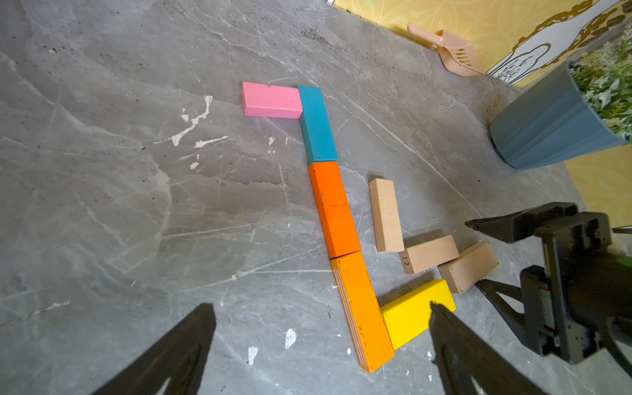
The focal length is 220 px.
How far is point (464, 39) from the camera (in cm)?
46.8
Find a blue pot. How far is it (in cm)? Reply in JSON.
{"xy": [549, 128], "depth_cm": 32.5}
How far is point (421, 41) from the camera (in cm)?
42.9
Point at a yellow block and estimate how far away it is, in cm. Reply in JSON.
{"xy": [407, 311], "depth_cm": 20.7}
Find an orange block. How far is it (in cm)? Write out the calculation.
Location: (367, 327)
Edges: (346, 317), (379, 307)
Size in the image = sqrt((379 - 346)^2 + (317 - 307)^2) = 34 px
Actual size ≈ 3.1 cm
Distance = focal length * actual size / size in the image = 220 * 3.1 / 34 = 20.1 cm
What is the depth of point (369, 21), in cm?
41.4
